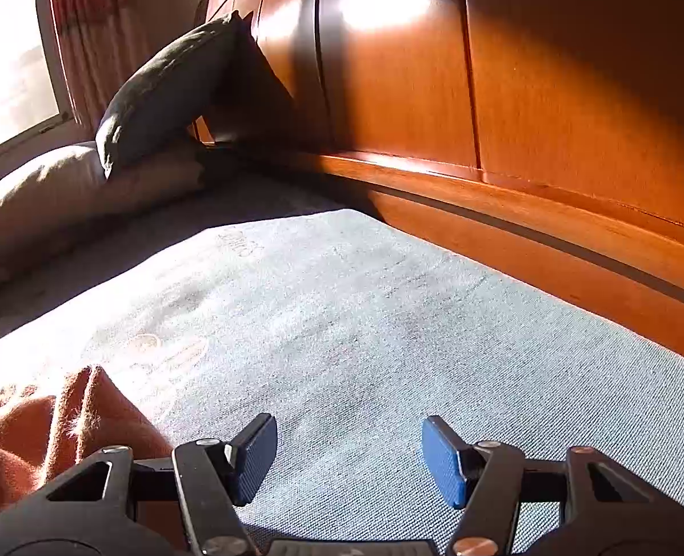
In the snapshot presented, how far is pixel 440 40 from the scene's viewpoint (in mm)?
306

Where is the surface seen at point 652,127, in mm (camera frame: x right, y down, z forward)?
(168, -88, 178)

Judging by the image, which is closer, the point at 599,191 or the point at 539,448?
the point at 539,448

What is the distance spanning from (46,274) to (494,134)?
77.4cm

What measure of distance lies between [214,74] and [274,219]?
1.478ft

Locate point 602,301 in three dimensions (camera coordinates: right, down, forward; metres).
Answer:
(0.170, 0.011, 0.242)

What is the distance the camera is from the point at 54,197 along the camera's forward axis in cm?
70.4

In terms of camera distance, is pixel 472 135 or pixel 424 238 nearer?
pixel 472 135

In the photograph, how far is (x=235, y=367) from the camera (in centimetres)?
28.0

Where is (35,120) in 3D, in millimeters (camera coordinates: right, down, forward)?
(-1749, -960, 1871)

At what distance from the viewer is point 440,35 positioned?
303mm

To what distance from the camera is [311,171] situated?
571 mm

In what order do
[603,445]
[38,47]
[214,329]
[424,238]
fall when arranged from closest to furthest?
[603,445] < [214,329] < [424,238] < [38,47]

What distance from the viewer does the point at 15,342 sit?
1.396 ft

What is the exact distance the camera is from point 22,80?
1.743 metres

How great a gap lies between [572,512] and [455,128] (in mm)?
321

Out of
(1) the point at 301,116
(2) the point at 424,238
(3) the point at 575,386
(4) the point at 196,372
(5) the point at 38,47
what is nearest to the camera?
(3) the point at 575,386

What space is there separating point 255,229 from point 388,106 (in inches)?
8.92

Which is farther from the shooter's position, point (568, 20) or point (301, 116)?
point (301, 116)

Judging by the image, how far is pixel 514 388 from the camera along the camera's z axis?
20.5cm

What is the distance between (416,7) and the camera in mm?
316

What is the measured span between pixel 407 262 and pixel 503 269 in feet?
0.269

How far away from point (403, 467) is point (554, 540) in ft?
0.441
